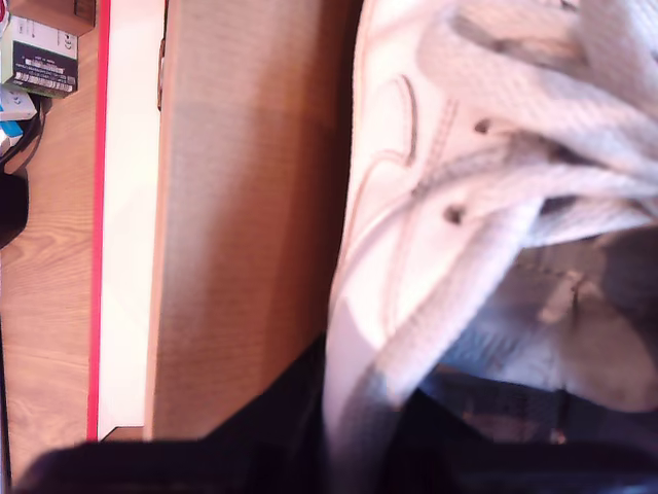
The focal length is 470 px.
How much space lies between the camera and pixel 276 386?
9.8 cm

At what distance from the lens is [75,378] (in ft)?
1.379

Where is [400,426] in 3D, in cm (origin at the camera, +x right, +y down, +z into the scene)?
(1.2, 3.2, 8.4)

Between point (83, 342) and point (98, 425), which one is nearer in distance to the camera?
point (98, 425)

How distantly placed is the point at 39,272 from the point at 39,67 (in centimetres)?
19.9

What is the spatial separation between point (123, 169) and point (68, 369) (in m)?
0.222

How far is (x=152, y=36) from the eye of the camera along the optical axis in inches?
12.72

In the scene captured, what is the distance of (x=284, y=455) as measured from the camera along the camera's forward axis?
0.235 ft

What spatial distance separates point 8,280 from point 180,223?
0.512m

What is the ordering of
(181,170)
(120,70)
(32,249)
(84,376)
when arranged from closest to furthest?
(181,170) → (120,70) → (84,376) → (32,249)

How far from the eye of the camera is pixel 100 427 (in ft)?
1.073

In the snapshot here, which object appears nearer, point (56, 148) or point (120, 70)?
point (120, 70)

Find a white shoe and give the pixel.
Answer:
(433,205)

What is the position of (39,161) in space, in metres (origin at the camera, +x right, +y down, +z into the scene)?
(-0.302, -0.088, 0.481)

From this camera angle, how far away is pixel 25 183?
50.4 centimetres

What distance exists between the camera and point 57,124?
18.05 inches

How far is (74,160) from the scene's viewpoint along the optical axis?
433 mm

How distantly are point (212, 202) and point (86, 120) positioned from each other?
0.351m
